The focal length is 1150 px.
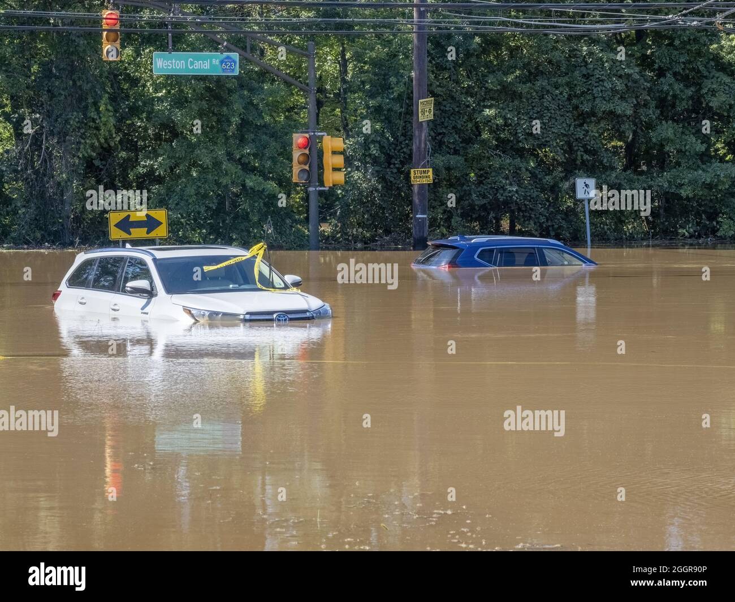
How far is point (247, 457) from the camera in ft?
25.0

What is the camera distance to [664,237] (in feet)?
132

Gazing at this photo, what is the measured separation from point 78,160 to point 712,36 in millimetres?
21368

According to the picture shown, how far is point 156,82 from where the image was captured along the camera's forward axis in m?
34.3

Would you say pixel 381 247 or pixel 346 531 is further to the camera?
pixel 381 247

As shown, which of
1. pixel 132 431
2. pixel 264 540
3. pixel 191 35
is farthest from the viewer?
pixel 191 35

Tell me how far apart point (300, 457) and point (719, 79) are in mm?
34907

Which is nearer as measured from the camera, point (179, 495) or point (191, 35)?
point (179, 495)

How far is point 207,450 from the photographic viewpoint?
7812 millimetres

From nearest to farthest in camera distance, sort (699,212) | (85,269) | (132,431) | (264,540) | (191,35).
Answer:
(264,540) → (132,431) → (85,269) → (191,35) → (699,212)

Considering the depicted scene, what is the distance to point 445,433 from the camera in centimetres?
840

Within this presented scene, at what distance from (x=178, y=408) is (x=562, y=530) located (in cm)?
423

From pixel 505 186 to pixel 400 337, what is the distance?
24347mm

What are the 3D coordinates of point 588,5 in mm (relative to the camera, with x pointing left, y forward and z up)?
(-4377, 22750, 5836)

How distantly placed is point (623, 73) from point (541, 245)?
1717cm

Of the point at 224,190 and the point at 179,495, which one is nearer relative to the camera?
the point at 179,495

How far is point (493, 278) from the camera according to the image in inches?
851

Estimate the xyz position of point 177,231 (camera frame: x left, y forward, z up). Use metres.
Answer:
(5.89, 35.62, 2.15)

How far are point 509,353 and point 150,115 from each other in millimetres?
25423

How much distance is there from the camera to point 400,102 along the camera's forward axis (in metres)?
37.2

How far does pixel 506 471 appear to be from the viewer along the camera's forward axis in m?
7.23

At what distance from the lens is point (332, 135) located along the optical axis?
142 feet

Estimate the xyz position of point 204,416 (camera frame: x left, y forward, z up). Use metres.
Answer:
(1.28, 9.02, -0.90)
